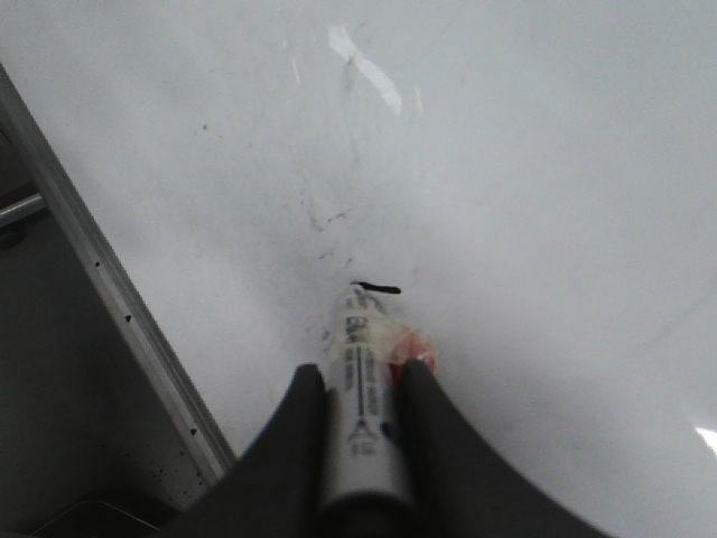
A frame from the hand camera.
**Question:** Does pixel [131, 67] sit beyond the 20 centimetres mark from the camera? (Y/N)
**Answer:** Y.

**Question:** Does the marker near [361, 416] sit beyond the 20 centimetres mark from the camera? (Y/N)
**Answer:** N.

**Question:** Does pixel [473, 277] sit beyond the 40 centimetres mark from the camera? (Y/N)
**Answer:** N.

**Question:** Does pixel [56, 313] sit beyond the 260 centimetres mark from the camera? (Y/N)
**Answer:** N.

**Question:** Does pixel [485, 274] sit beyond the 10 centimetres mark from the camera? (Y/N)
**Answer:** Y.

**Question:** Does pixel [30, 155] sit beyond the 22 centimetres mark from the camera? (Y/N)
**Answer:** Y.

